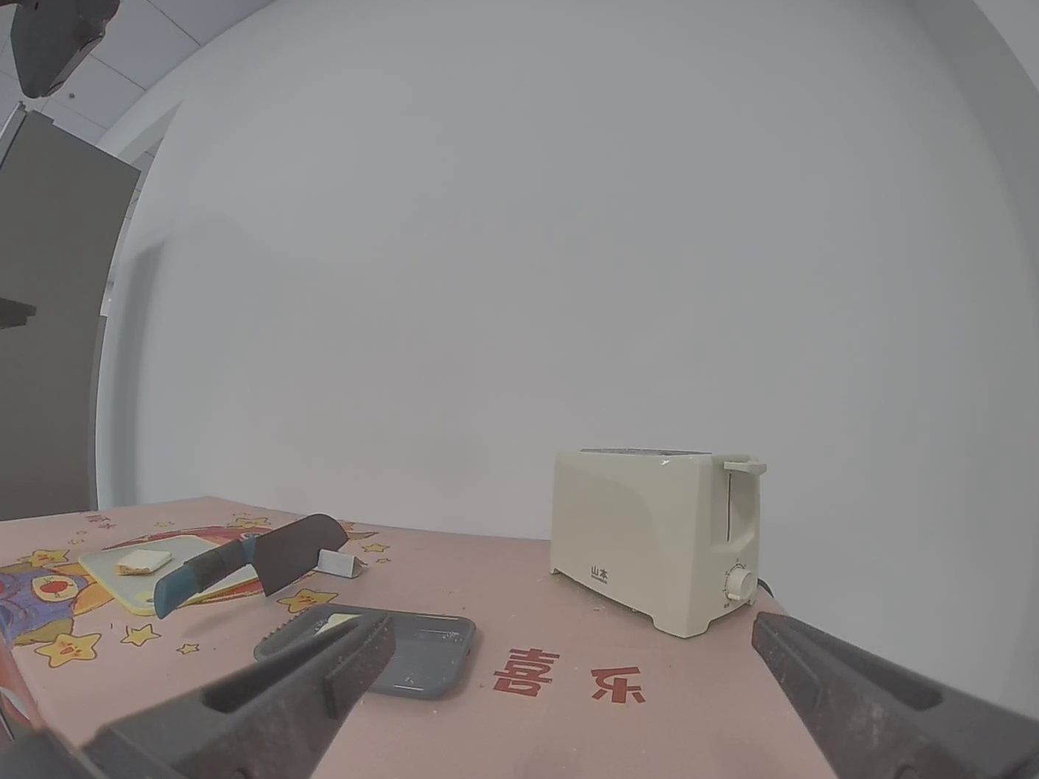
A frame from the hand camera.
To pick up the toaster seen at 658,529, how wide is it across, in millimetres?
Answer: Close to 157 millimetres.
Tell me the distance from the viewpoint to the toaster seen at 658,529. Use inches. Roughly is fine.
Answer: About 13 inches.
